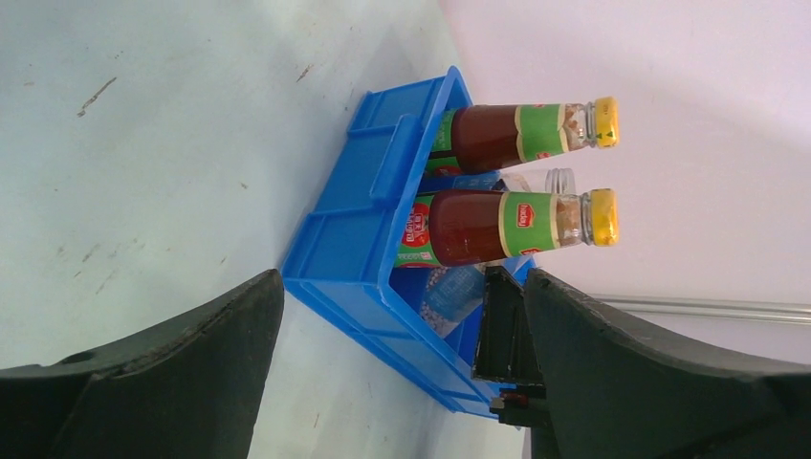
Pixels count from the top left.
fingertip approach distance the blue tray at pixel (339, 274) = 5.3cm
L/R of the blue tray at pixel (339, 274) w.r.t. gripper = left
